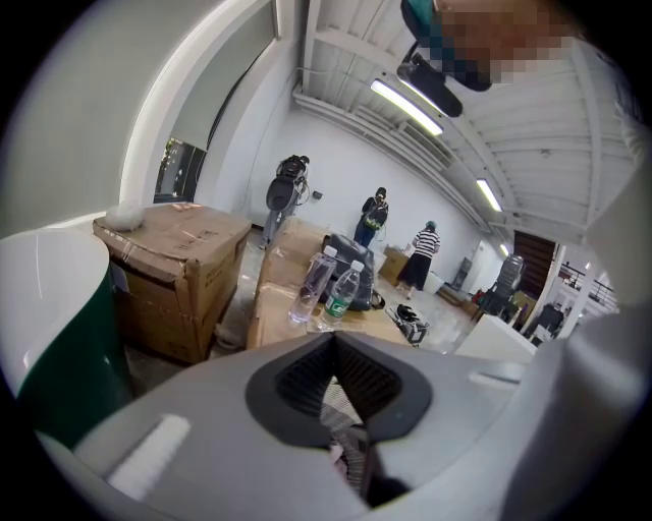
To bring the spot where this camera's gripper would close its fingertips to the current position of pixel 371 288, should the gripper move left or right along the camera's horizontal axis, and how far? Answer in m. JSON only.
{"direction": "right", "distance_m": 0.167}

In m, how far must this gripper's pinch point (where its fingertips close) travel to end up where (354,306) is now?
0.494

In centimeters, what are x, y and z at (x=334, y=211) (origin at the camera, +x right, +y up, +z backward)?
(11.1, 92.1, -282.4)

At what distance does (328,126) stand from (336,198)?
1.381 metres

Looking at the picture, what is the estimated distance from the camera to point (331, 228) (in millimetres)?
2683

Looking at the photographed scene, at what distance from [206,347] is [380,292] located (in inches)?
85.02

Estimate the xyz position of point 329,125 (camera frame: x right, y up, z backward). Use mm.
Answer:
(14, 2448, -2270)

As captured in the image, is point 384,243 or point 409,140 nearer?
point 409,140

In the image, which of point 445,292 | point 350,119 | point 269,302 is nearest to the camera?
point 269,302

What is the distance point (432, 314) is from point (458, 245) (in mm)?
2836

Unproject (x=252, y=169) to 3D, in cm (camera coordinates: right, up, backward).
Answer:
(-106.7, 126.2, -182.9)

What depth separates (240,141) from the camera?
1.235m

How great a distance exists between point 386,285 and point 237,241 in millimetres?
2516

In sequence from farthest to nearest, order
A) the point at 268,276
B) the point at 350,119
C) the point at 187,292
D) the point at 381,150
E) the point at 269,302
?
the point at 381,150
the point at 350,119
the point at 268,276
the point at 269,302
the point at 187,292

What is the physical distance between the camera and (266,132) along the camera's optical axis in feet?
5.506

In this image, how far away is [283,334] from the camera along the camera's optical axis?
1.165ft

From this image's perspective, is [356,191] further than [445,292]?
No

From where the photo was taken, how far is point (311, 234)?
2.424 ft

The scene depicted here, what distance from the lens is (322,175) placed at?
101.32 inches

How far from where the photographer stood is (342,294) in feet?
1.318

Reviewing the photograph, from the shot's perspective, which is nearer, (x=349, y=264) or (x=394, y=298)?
(x=349, y=264)

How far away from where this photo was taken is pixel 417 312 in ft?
6.399

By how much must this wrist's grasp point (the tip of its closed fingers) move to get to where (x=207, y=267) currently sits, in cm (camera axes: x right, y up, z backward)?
(-34.5, 3.3, -25.2)

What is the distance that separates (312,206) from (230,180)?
1526 millimetres

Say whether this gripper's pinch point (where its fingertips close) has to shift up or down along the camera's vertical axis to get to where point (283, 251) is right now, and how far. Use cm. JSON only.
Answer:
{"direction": "up", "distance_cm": 8.6}

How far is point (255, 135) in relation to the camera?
143.7cm

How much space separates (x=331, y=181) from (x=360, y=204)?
69.3 cm
